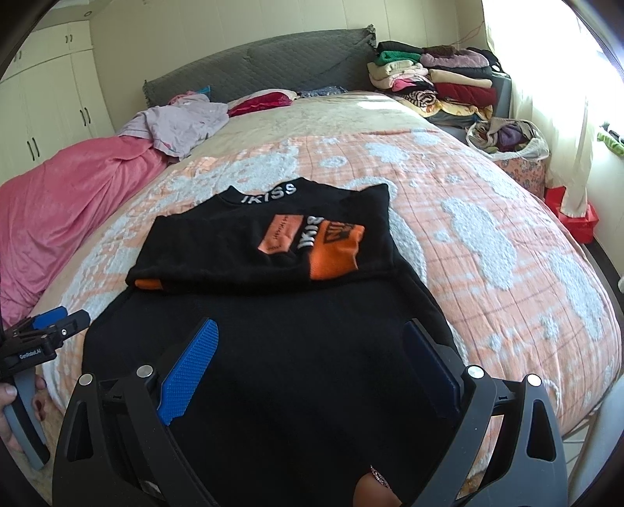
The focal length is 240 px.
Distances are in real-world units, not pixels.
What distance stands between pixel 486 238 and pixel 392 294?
17.0 cm

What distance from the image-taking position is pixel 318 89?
1.618 metres

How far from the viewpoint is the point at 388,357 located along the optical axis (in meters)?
0.168

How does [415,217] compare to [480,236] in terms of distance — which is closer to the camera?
[480,236]

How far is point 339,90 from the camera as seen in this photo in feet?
5.001

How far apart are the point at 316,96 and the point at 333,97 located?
0.259 metres

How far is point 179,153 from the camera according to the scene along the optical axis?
0.770 metres

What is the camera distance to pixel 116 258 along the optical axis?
1.167ft

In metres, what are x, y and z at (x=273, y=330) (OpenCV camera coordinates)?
(-0.032, 0.066, 0.204)

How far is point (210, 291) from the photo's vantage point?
0.246 m

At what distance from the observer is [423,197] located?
0.346 m

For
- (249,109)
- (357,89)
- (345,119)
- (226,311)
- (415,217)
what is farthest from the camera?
(357,89)

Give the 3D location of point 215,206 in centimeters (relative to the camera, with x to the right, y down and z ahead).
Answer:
(-16.1, -8.5, 38.3)

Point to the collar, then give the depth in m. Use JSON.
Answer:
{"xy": [268, 193], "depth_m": 0.381}

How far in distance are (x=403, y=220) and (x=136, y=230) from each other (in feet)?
1.661

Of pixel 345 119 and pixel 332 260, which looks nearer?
pixel 332 260

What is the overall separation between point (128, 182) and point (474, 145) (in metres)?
1.703

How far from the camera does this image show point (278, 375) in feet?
0.564
